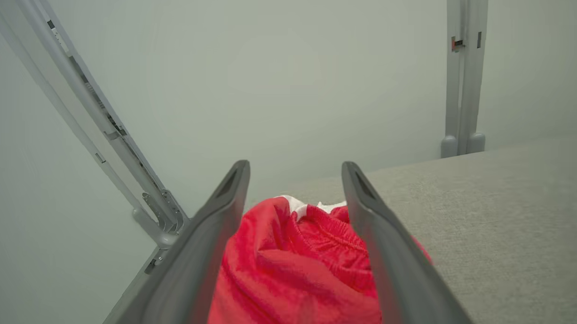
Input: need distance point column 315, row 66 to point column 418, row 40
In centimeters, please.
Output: 24.9
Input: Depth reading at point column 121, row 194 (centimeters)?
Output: 76.9
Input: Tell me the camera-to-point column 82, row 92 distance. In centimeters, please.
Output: 66.6
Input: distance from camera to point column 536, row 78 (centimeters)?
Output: 52.5
